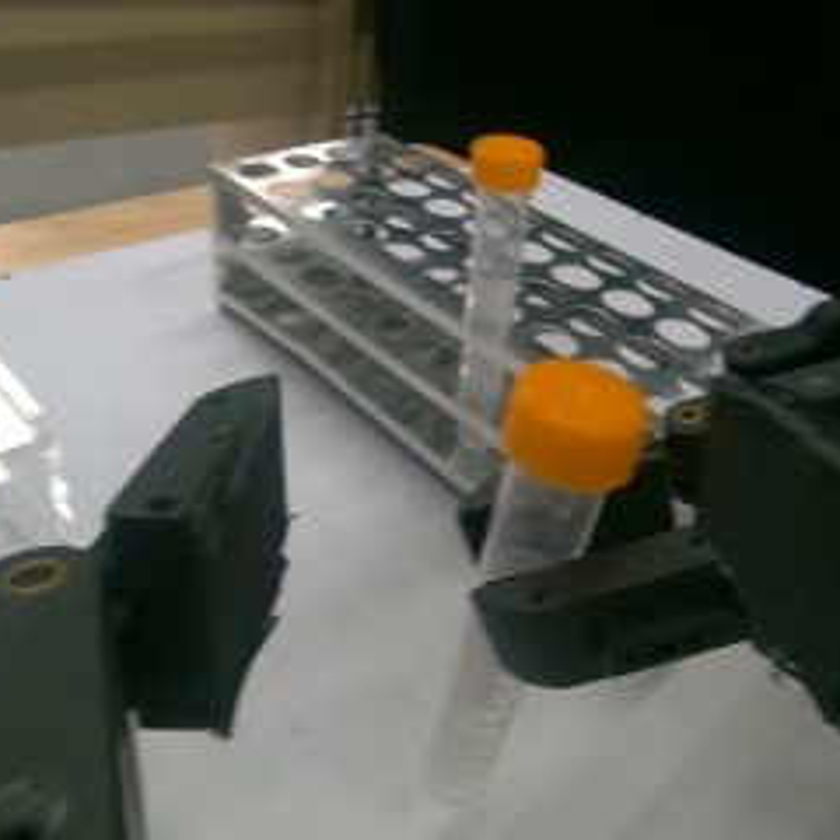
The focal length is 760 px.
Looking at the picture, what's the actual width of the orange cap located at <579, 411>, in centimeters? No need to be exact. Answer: Probably around 2 cm.
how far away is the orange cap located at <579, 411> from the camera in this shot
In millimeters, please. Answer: I'd estimate 112 mm.
